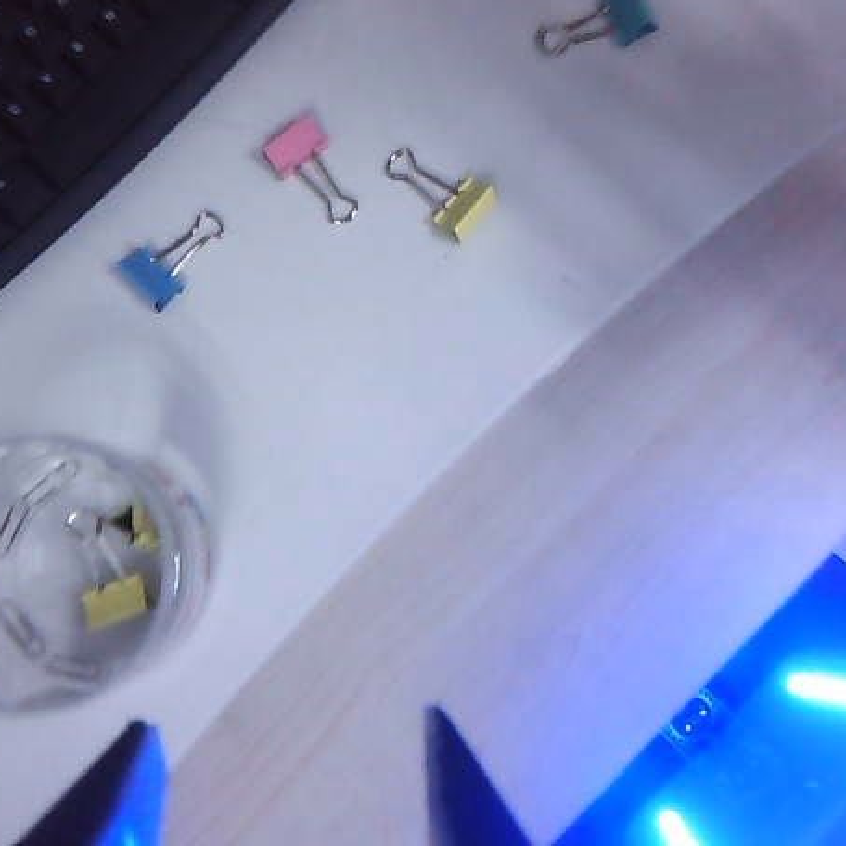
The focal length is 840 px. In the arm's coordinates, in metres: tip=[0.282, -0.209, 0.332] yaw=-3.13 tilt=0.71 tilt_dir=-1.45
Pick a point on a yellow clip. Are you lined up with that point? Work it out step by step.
Yellow clip: at (112, 603)
Where the gripper would land, going straight down: (412, 616)
Offset right in the image ~ -0.120 m
Offset up in the image ~ 0.005 m
Image right, in the arm's axes = (cos(yaw), sin(yaw)) = (cos(-3.13), sin(-3.13)) = (-1.000, -0.012)
Image up, in the arm's axes = (-sin(yaw), cos(yaw)) = (0.012, -1.000)
Move = offset right * image right + offset up * image up = -0.120 * (-1.000, -0.012) + 0.005 * (0.012, -1.000) = (0.120, -0.004) m
New position = tip + move = (0.282, -0.209) + (0.120, -0.004) = (0.402, -0.213) m
Length of the move = sqrt(0.120**2 + (-0.004)**2) = 0.120 m
Lined up (within 0.02 m)? 0.120 >= 0.02, so no
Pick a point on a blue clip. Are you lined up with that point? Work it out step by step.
Blue clip: at (145, 269)
Where the gripper would land, going straight down: (412, 616)
Offset right in the image ~ -0.115 m
Offset up in the image ~ 0.148 m
Image right, in the arm's axes = (cos(yaw), sin(yaw)) = (cos(-3.13), sin(-3.13)) = (-1.000, -0.012)
Image up, in the arm's axes = (-sin(yaw), cos(yaw)) = (0.012, -1.000)
Move = offset right * image right + offset up * image up = -0.115 * (-1.000, -0.012) + 0.148 * (0.012, -1.000) = (0.117, -0.147) m
New position = tip + move = (0.282, -0.209) + (0.117, -0.147) = (0.399, -0.356) m
Length of the move = sqrt(0.117**2 + (-0.147)**2) = 0.188 m
Lined up (within 0.02 m)? 0.188 >= 0.02, so no
